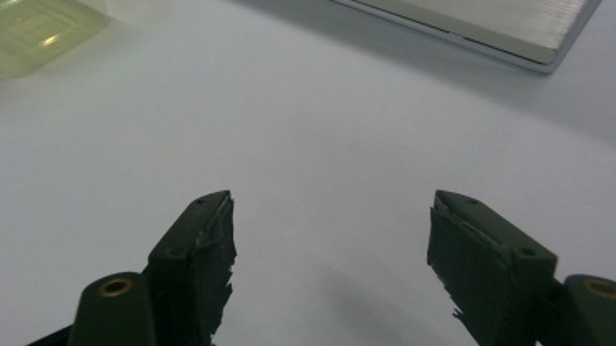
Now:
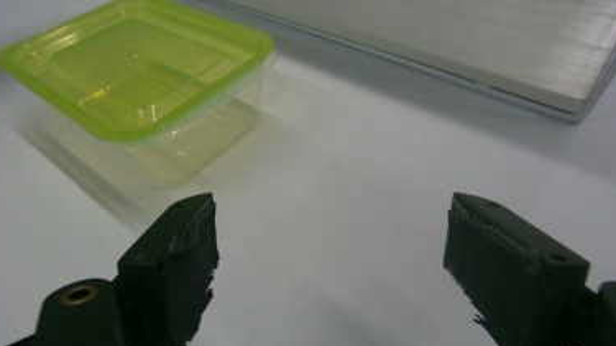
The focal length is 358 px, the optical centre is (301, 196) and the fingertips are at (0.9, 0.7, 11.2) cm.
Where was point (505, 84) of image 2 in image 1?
[478, 34]
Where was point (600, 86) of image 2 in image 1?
[572, 34]
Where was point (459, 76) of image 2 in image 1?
[428, 25]
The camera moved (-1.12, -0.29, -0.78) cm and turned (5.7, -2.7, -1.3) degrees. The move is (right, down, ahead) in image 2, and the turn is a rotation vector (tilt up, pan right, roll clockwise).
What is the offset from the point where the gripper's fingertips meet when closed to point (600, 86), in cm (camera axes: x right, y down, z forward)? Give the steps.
Same point in image 1: (572, 34)
Lens distortion: small
Corrected for the turn = (572, 34) rotated by (-5.7, 2.7, 1.3) degrees = (591, 76)
Disparity in y = 76 − 86 = -10 px
Pixels from centre = 76 − 196 = -120 px
Depth = (focal length × move down − pixels from centre × move ahead) ÷ disparity = (358 × (-0.29) − (-120) × (-0.78)) ÷ (-10) = (-103.82 − 93.6) ÷ (-10) = -197.42 ÷ (-10) = 19.7 cm
Right of the camera ≈ 16.6 cm
Down from the camera ≈ -6.2 cm
Offset = (right, down, depth) − fingertips = (16.6, -6.2, 19.7) − (0.9, 0.7, 11.2) = (15.7, -6.9, 8.5) cm
Between the fingers? no
